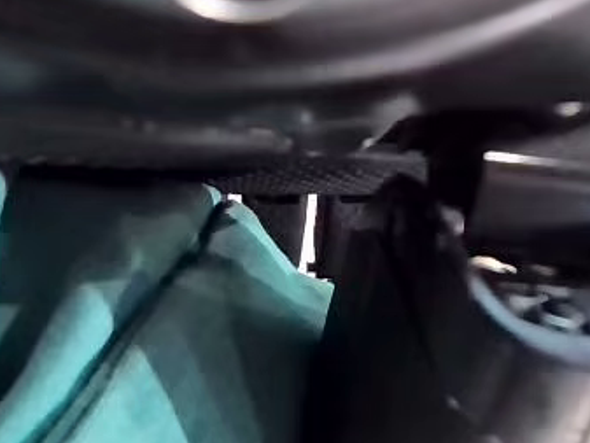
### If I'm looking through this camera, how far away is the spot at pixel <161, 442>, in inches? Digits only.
2.4

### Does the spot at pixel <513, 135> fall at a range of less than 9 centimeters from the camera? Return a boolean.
True

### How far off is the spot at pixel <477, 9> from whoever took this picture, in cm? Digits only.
5.0

